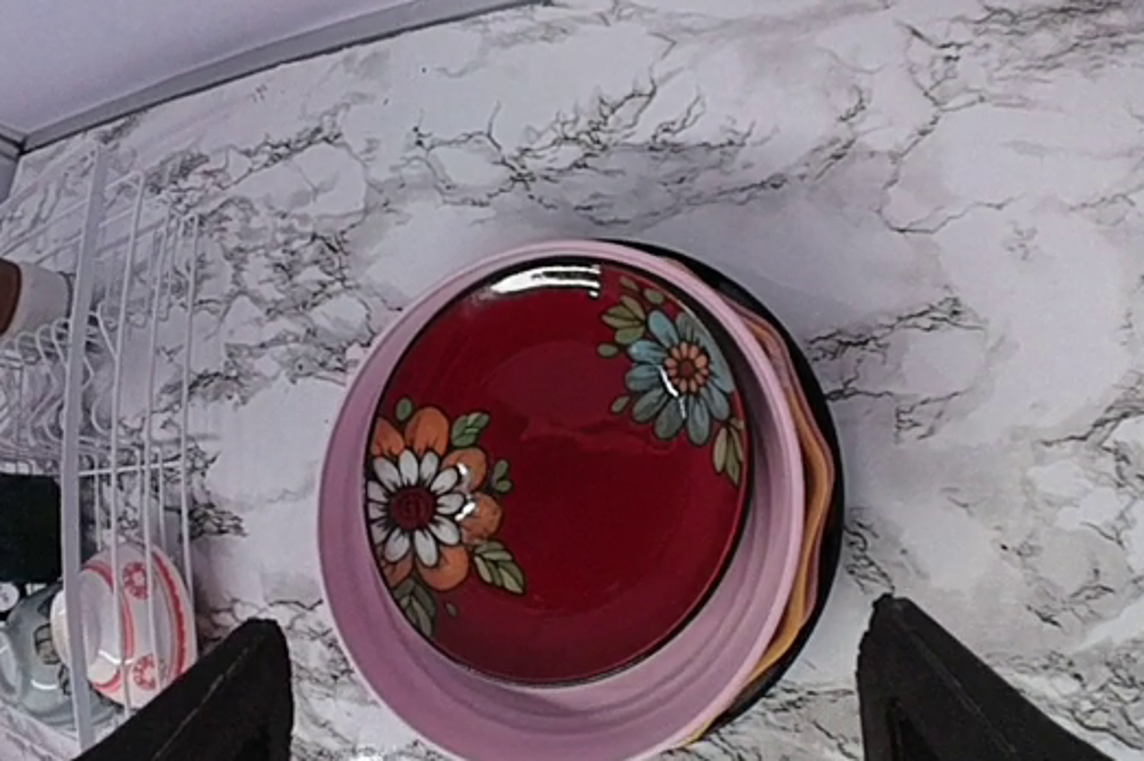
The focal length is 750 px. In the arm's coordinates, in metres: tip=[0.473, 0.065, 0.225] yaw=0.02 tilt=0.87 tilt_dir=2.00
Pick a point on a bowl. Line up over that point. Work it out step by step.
Bowl: at (591, 727)
Going straight down, the gripper lands at: (763, 576)
Gap right in the image ≈ -0.059 m
Gap up in the image ≈ -0.054 m
Image right, in the arm's axes = (cos(yaw), sin(yaw)) = (cos(0.02), sin(0.02)) = (1.000, 0.020)
Image up, in the arm's axes = (-sin(yaw), cos(yaw)) = (-0.020, 1.000)
Move = gap right × image right + gap up × image up = -0.059 × (1.000, 0.020) + (-0.054) × (-0.020, 1.000) = (-0.058, -0.055) m
New position = tip + move = (0.473, 0.065) + (-0.058, -0.055) = (0.415, 0.010) m
Distance to move = √((-0.058)² + (-0.055)²) = 0.080 m
Lined up before the move (within 0.02 m)? 0.080 ≥ 0.02, so no
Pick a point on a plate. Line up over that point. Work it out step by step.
Plate: at (558, 486)
Going straight down, the gripper lands at: (763, 576)
Gap right in the image ≈ -0.077 m
Gap up in the image ≈ 0.032 m
Image right, in the arm's axes = (cos(yaw), sin(yaw)) = (cos(0.02), sin(0.02)) = (1.000, 0.020)
Image up, in the arm's axes = (-sin(yaw), cos(yaw)) = (-0.020, 1.000)
Move = gap right × image right + gap up × image up = -0.077 × (1.000, 0.020) + 0.032 × (-0.020, 1.000) = (-0.078, 0.030) m
New position = tip + move = (0.473, 0.065) + (-0.078, 0.030) = (0.395, 0.095) m
Distance to move = √((-0.078)² + 0.030²) = 0.084 m
Lined up before the move (within 0.02 m)? 0.084 ≥ 0.02, so no
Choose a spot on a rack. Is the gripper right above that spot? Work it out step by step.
Rack: at (77, 399)
Going straight down, the gripper lands at: (763, 576)
Gap right in the image ≈ -0.345 m
Gap up in the image ≈ 0.069 m
Image right, in the arm's axes = (cos(yaw), sin(yaw)) = (cos(0.02), sin(0.02)) = (1.000, 0.020)
Image up, in the arm's axes = (-sin(yaw), cos(yaw)) = (-0.020, 1.000)
Move = gap right × image right + gap up × image up = -0.345 × (1.000, 0.020) + 0.069 × (-0.020, 1.000) = (-0.346, 0.062) m
New position = tip + move = (0.473, 0.065) + (-0.346, 0.062) = (0.127, 0.127) m
Distance to move = √((-0.346)² + 0.062²) = 0.352 m
Lined up (within 0.02 m)? 0.352 ≥ 0.02, so no
